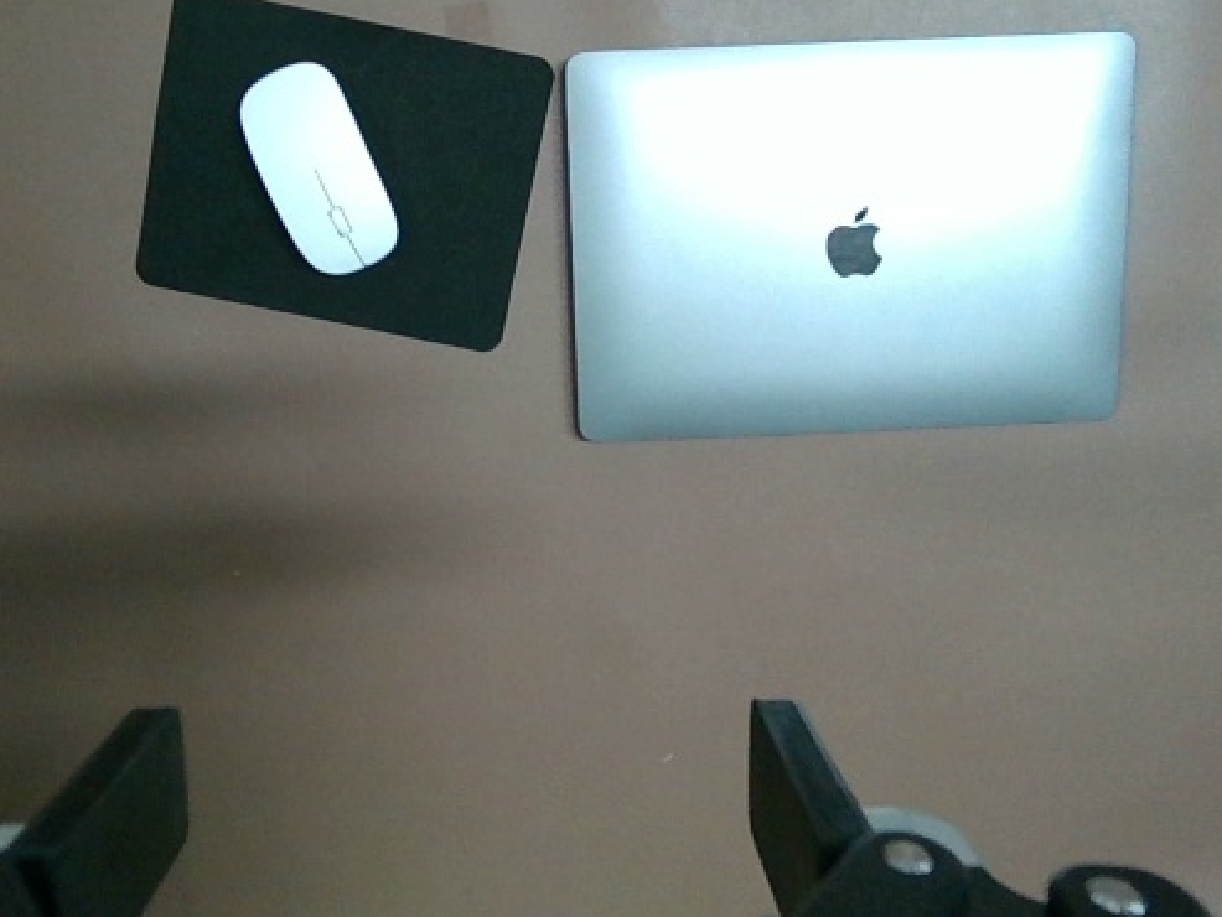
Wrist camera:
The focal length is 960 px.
<question>Should the camera swing left or right to bring the laptop toward the centre of the view?</question>
<answer>right</answer>
<question>Trimming one side off the image so that the laptop is cut out, which side goes, the left or right?</question>
<answer>right</answer>
